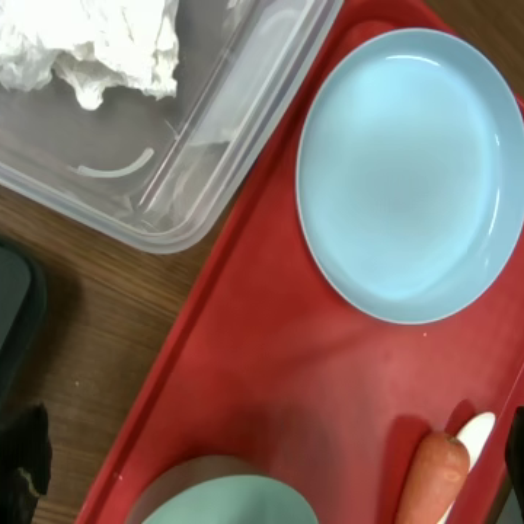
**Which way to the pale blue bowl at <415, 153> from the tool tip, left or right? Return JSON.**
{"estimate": "right"}

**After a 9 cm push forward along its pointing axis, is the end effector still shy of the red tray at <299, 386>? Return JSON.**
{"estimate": true}

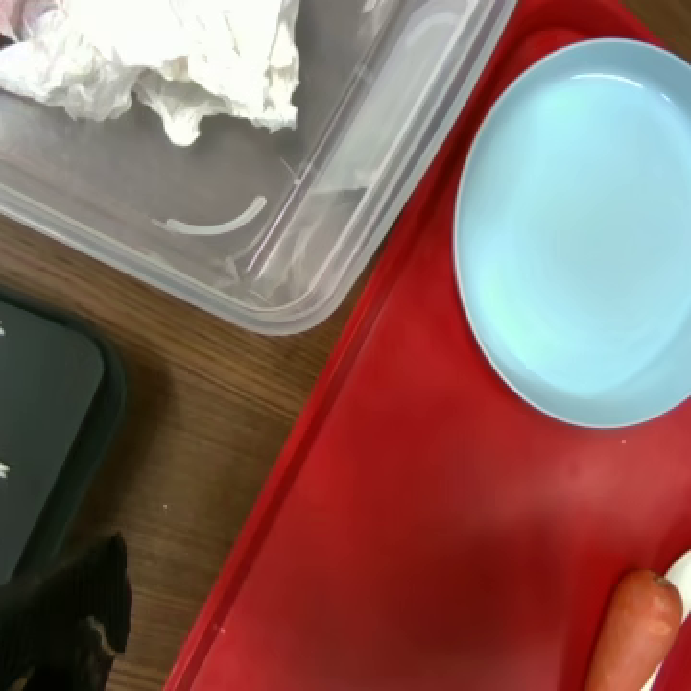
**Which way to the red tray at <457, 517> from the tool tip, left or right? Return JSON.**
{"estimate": "right"}

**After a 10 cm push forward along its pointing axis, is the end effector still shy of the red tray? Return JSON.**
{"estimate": true}

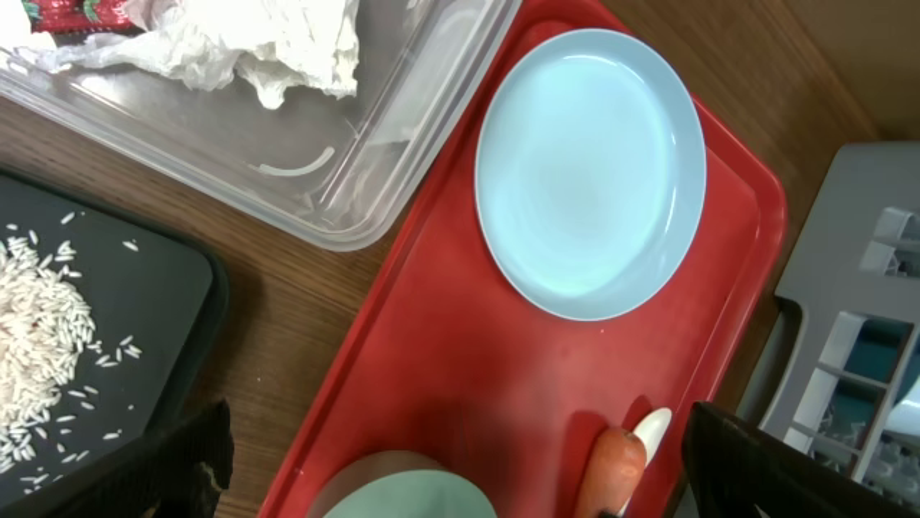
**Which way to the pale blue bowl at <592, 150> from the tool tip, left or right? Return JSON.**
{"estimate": "right"}

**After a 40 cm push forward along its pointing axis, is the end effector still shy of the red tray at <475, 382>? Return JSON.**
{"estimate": false}

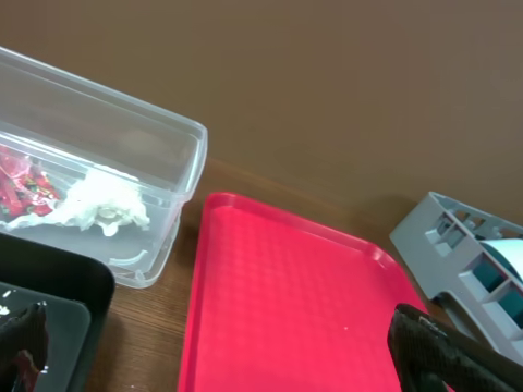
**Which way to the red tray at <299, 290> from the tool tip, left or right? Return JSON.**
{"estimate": "right"}

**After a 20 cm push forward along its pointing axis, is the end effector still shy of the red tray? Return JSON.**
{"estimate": true}

